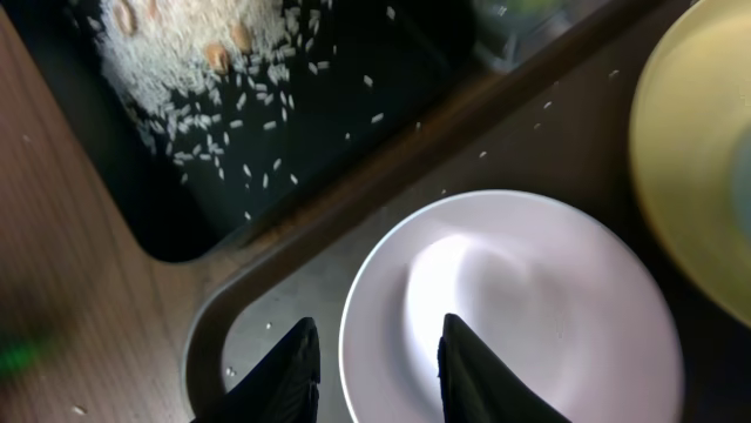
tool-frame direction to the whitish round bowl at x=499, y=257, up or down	down
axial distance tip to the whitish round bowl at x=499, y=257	81 millimetres
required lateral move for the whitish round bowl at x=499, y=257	right
